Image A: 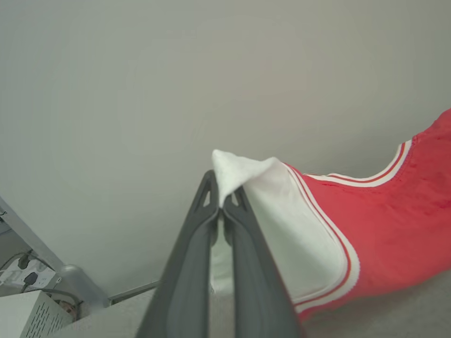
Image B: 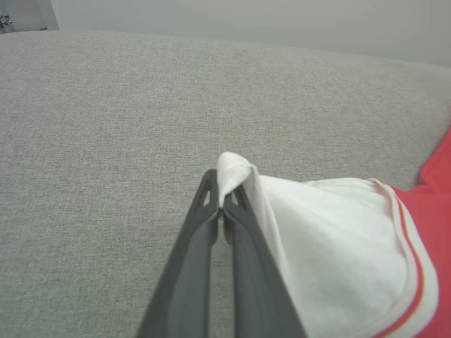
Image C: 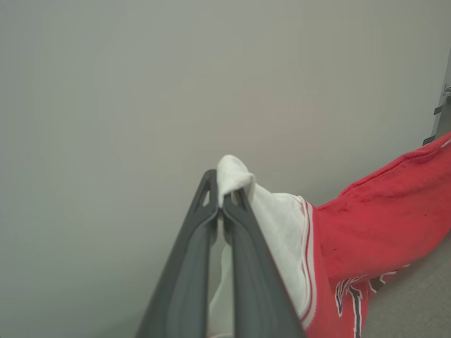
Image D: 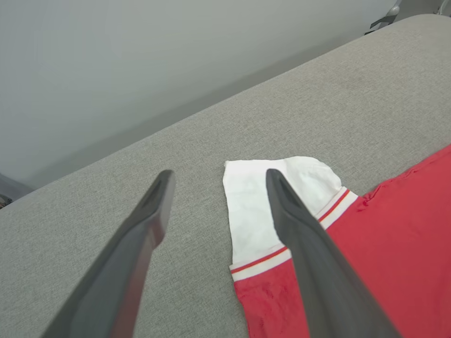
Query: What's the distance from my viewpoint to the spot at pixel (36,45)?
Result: 31.6 cm
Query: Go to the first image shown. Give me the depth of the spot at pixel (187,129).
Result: 38.8 cm
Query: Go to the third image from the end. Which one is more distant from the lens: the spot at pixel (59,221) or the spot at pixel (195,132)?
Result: the spot at pixel (195,132)
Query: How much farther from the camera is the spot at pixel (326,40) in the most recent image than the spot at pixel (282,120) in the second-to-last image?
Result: 21.6 cm
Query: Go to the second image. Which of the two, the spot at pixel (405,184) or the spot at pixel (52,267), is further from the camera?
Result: the spot at pixel (405,184)
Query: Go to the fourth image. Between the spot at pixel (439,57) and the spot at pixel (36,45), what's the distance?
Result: 68.3 cm
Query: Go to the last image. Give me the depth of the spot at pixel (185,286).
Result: 23.3 cm
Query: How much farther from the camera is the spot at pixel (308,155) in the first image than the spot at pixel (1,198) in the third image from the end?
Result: 36.9 cm
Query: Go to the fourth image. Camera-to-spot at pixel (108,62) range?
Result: 39.4 cm
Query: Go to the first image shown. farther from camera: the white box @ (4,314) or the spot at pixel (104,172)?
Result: the white box @ (4,314)
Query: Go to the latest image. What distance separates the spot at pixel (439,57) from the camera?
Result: 41.0 cm
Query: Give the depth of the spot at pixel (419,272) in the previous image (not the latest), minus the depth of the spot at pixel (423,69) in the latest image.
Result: -8.8 cm
